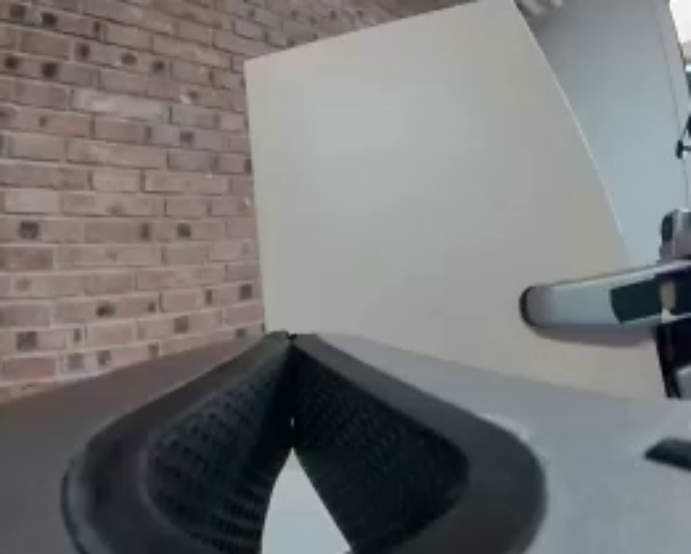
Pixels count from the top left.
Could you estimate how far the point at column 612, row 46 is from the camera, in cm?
216.0 cm.

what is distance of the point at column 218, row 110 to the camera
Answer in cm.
95.5 cm.

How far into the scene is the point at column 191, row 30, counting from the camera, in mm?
855 mm.

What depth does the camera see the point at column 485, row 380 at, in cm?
9.5 cm.

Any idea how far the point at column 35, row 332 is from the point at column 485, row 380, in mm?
921 mm.

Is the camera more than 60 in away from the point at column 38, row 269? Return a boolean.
False

